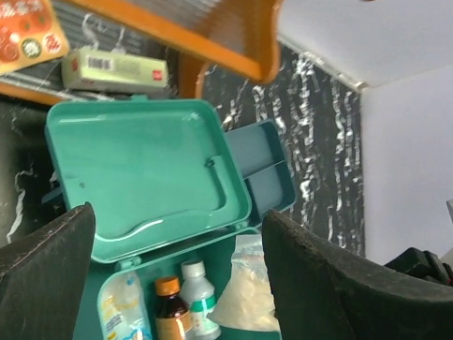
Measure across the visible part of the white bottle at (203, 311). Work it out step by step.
Real span: about 10.4 cm
Endpoints: (186, 261), (213, 339)
Apparent span = sqrt((213 - 186)^2 + (339 - 261)^2) = 83 px
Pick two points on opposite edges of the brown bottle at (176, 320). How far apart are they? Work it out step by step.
Real span: about 4.2 cm
Endpoints: (155, 323), (190, 319)
Apparent span = sqrt((190 - 155)^2 + (323 - 319)^2) = 35 px
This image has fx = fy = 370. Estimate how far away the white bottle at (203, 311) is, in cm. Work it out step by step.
Depth = focal length * real span / apparent span = 370 * 10.4 / 83 = 46.4 cm
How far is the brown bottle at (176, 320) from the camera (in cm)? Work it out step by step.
Depth = focal length * real span / apparent span = 370 * 4.2 / 35 = 44.4 cm
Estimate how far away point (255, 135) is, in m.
0.642
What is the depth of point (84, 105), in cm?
36.4
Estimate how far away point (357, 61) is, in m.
0.850
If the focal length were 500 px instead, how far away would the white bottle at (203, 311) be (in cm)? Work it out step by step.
Depth = focal length * real span / apparent span = 500 * 10.4 / 83 = 62.7 cm
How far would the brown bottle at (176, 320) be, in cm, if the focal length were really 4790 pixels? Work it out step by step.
Depth = focal length * real span / apparent span = 4790 * 4.2 / 35 = 574.8 cm
